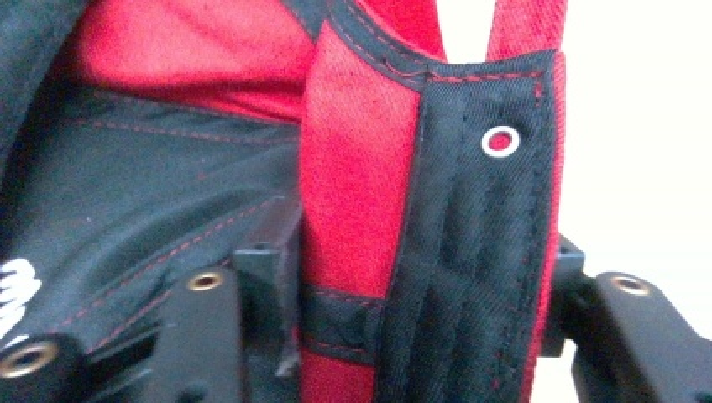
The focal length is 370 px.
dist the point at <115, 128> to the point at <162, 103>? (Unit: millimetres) about 16 mm
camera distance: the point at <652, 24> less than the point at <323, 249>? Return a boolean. false
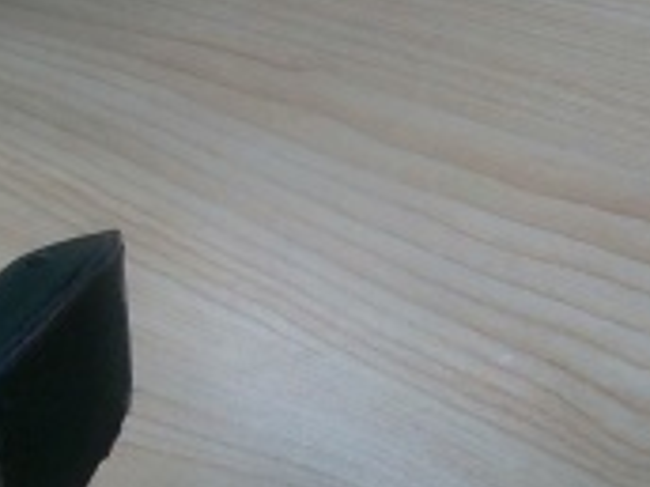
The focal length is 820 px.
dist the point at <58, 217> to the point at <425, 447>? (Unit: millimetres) about 111 mm
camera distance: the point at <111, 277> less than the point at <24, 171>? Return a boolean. true
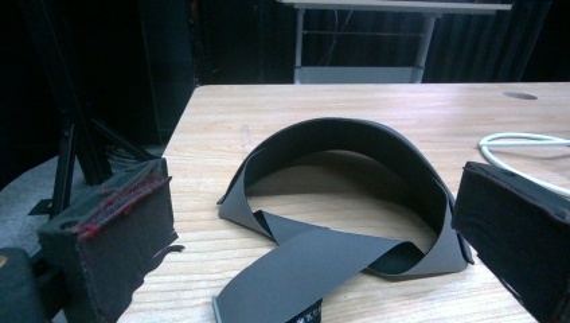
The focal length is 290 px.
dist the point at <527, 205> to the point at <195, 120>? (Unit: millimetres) about 347 mm
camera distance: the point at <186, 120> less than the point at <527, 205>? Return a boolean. false
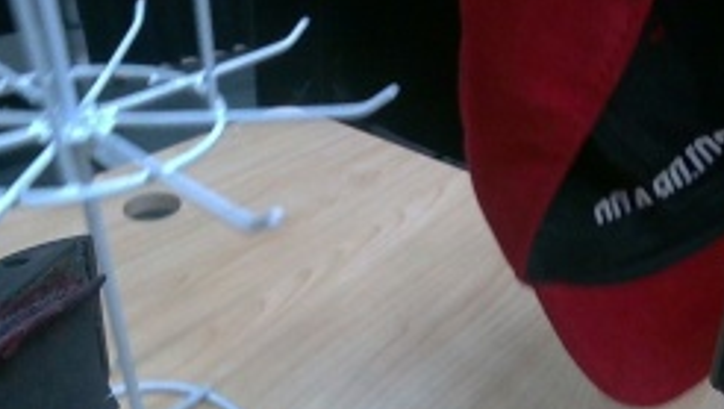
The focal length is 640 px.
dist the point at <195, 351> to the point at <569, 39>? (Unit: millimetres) about 305 mm
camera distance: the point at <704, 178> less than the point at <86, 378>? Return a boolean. false
